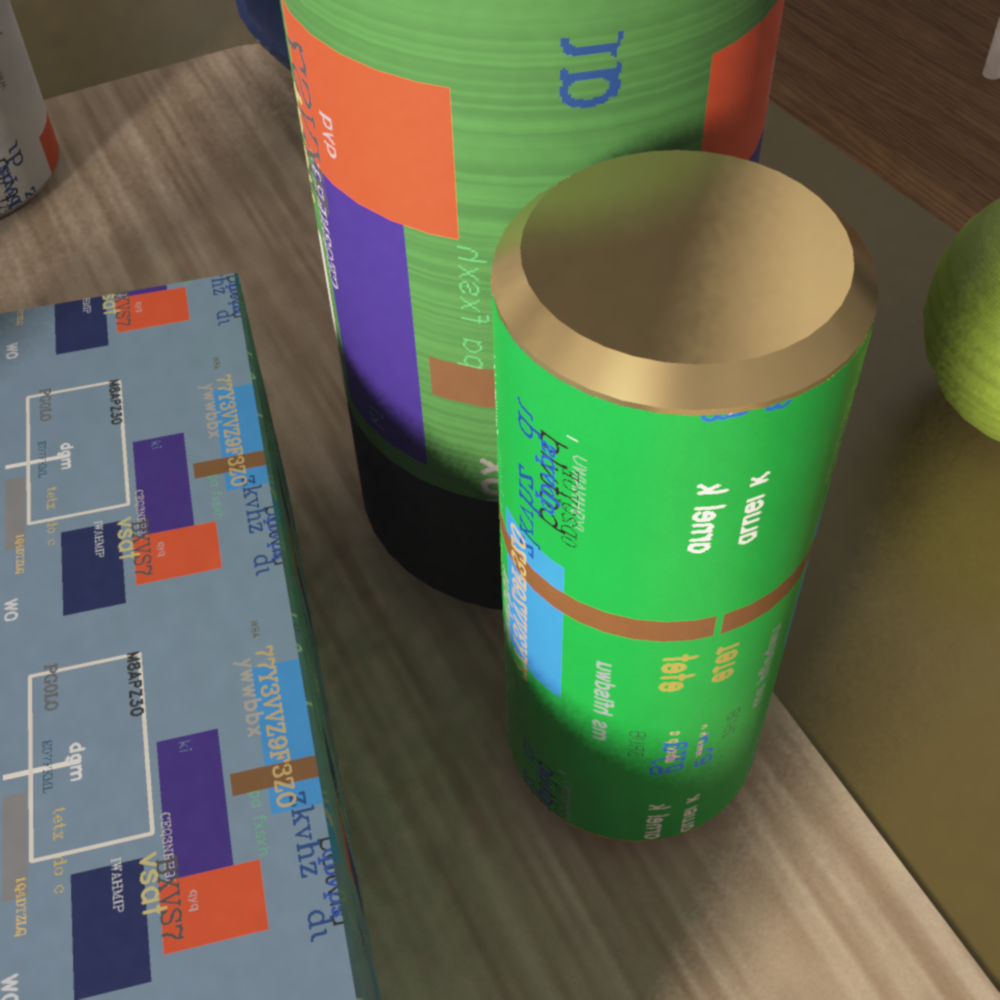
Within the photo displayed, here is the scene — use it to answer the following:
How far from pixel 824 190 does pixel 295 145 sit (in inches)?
6.76

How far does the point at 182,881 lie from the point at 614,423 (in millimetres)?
90

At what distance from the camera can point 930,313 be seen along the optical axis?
1.021 ft

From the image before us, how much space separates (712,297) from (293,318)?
21.8 cm

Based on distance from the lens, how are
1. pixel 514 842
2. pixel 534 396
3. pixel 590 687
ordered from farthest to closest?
pixel 514 842 → pixel 590 687 → pixel 534 396

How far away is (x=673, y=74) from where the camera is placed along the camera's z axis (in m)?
0.19

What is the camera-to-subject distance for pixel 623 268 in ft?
0.56

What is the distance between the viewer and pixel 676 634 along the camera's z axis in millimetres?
197

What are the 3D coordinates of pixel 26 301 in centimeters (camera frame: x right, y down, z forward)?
(-13.9, -5.8, 37.1)

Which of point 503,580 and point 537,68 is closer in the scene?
point 537,68

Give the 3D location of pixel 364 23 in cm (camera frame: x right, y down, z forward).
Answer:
(-2.0, -7.2, 19.0)

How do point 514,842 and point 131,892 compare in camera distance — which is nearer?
point 131,892

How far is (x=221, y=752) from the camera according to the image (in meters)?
0.19

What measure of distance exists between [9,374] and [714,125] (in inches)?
5.58

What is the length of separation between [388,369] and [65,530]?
0.07 m

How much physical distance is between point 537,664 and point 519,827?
0.06m

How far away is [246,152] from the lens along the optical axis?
16.35 inches

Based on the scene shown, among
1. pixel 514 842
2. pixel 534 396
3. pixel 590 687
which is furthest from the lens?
pixel 514 842

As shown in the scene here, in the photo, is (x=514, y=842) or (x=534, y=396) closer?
(x=534, y=396)

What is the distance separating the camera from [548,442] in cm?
17.4

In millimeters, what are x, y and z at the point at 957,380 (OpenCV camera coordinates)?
(110, -29, 304)

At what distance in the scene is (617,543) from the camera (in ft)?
0.60

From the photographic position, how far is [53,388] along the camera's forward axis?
0.24m
